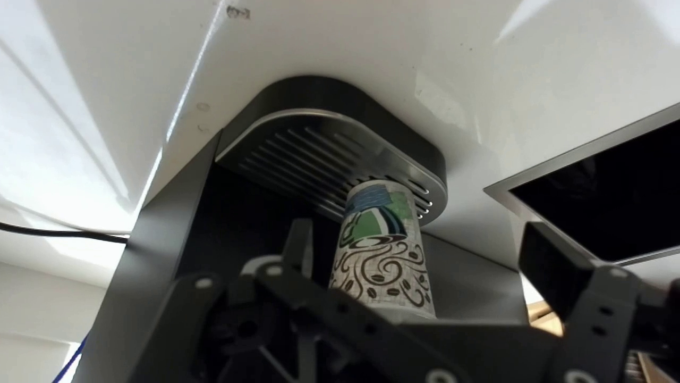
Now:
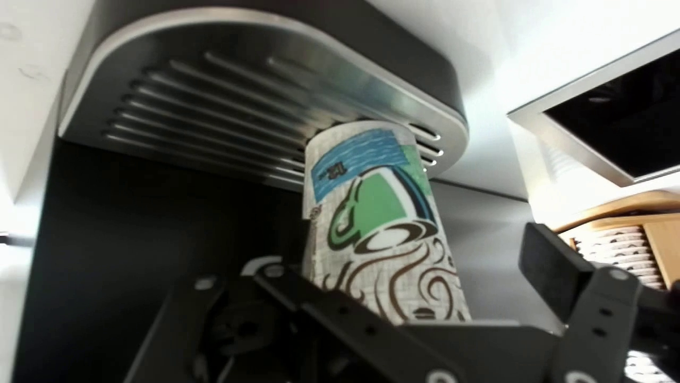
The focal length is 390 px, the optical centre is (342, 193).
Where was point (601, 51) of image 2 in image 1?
[538, 154]
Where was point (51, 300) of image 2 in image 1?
[197, 244]
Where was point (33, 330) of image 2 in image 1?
[187, 257]
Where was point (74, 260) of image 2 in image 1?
[210, 227]
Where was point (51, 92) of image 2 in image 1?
[206, 139]
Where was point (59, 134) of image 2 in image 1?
[215, 160]
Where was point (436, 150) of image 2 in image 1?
[427, 201]
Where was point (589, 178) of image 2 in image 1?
hidden
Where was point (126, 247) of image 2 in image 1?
[235, 227]
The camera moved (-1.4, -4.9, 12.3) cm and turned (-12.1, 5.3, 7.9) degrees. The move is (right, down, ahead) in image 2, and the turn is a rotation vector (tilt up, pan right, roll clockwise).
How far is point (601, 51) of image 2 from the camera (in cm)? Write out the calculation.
Match in image 1: (538, 154)
Lens distortion: small
With the camera's turn undone = (538, 154) rotated by (12.1, -5.3, -7.9) degrees = (490, 46)
Parallax in x = 490 - 601 = -111 px
Pixels from centre = 490 - 342 = 148 px
Depth = (focal length * move right - pixels from centre * move ahead) / parallax = (390 * (-1.4) - 148 * 12.3) / (-111) = (-546 - 1820.4) / (-111) = -2366.4 / (-111) = 21.3 cm
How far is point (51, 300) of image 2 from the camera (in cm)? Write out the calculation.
Match in image 1: (197, 244)
Lens distortion: small
With the camera's turn undone = (197, 244) rotated by (12.1, -5.3, -7.9) degrees = (159, 184)
Parallax in y = 184 - 300 = -116 px
Pixels from centre = 184 - 193 = -9 px
Depth = (focal length * move down - pixels from centre * move ahead) / parallax = (390 * (-4.9) - (-9) * 12.3) / (-116) = (-1911 - (-110.7)) / (-116) = -1800.3 / (-116) = 15.5 cm
